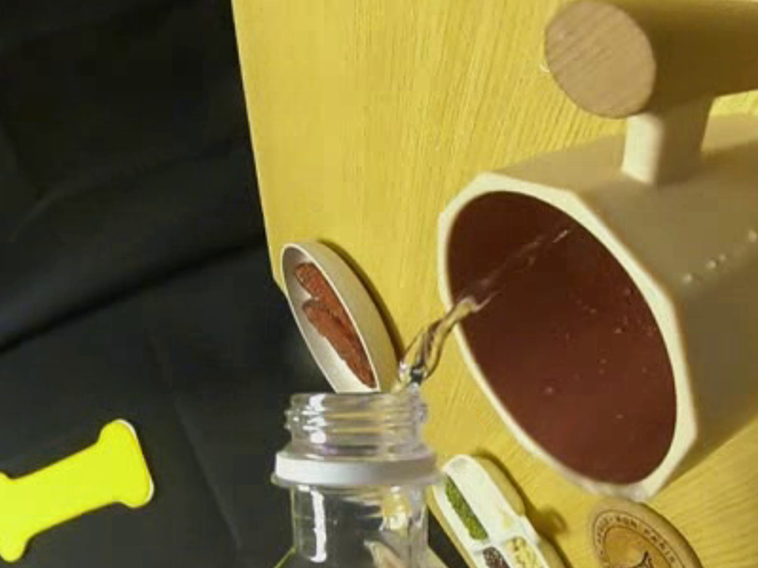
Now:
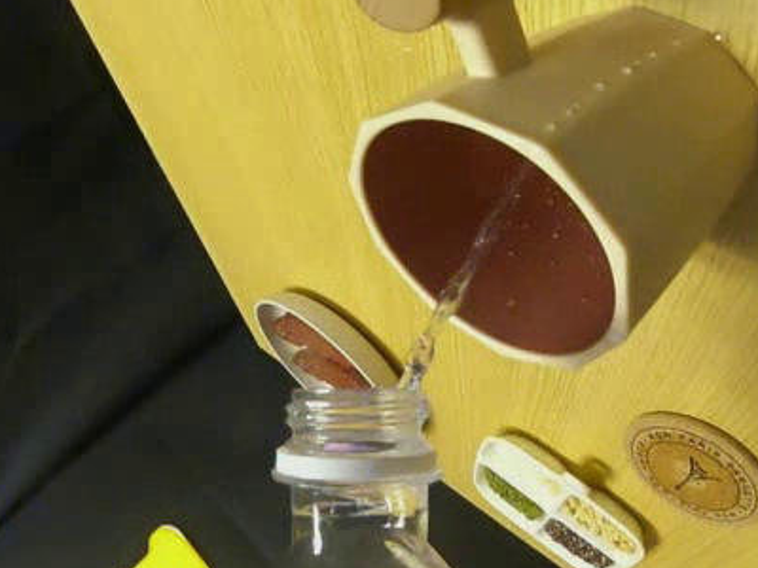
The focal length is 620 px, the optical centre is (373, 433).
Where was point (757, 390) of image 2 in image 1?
[735, 522]
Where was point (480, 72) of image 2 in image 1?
[636, 173]
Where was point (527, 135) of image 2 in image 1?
[657, 277]
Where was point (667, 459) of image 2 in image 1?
[624, 544]
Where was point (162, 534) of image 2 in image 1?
[115, 427]
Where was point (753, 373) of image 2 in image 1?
[740, 507]
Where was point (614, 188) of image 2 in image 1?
[714, 364]
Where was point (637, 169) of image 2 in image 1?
[745, 348]
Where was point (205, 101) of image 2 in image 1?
[318, 36]
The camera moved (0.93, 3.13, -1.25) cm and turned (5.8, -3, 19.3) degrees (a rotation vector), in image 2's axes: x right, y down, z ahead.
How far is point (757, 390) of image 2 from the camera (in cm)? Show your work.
Same point in image 1: (735, 522)
Lens distortion: too large to triangulate
Estimated depth ≈ 24.6 cm
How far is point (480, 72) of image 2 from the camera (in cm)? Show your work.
Same point in image 1: (636, 173)
Lens distortion: too large to triangulate
Estimated depth ≈ 10.7 cm
